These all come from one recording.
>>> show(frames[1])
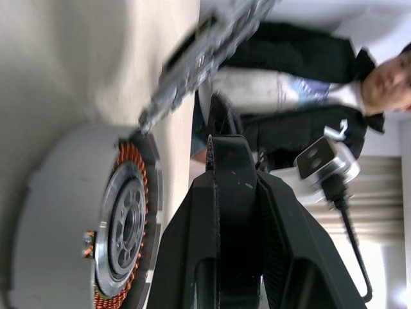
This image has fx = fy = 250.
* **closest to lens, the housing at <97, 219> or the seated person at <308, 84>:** housing
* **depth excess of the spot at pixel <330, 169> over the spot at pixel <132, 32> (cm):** 4
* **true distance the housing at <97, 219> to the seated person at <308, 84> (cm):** 88
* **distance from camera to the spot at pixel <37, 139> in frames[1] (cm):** 9
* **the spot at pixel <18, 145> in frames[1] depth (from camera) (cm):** 8
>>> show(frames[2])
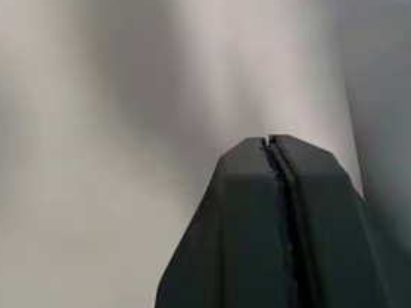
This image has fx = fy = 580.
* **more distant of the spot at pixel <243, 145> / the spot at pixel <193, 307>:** spot at pixel <243, 145>
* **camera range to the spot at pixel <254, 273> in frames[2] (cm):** 6
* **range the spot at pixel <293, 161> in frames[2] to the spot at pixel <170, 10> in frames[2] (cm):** 20
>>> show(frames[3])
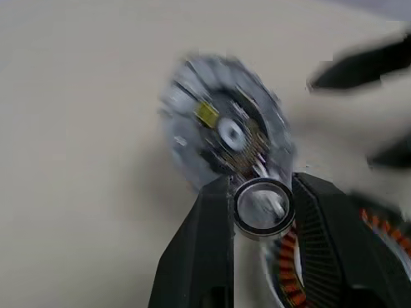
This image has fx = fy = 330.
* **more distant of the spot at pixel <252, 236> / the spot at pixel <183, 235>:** spot at pixel <252, 236>
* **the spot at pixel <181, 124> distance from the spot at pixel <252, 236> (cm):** 7
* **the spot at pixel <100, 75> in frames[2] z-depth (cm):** 20
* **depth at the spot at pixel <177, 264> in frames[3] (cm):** 7
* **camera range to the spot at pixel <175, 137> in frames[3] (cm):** 16
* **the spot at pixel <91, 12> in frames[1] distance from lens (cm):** 13
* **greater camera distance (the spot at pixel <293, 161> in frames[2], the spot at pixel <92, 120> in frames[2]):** spot at pixel <92, 120> in frames[2]
